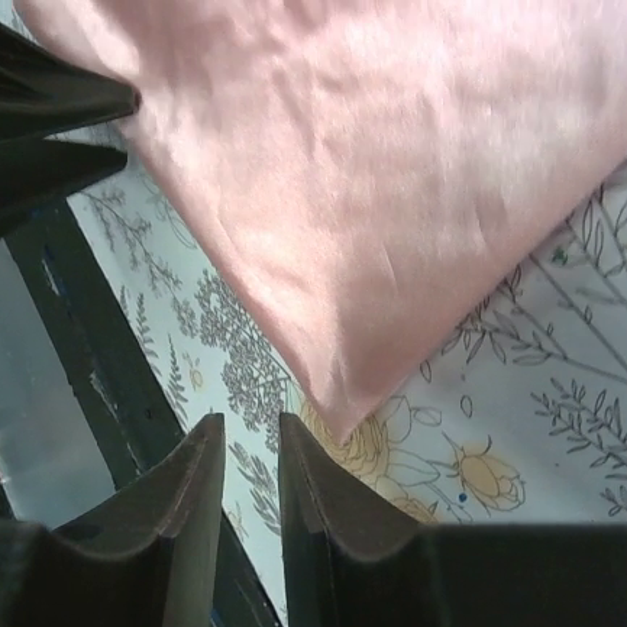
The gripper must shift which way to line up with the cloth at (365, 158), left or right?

In this image, the cloth at (365, 158) sits on the gripper's right.

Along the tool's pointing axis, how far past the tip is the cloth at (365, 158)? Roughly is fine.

In the gripper's forward direction, the gap from the tips to the cloth at (365, 158) measures 2 inches.

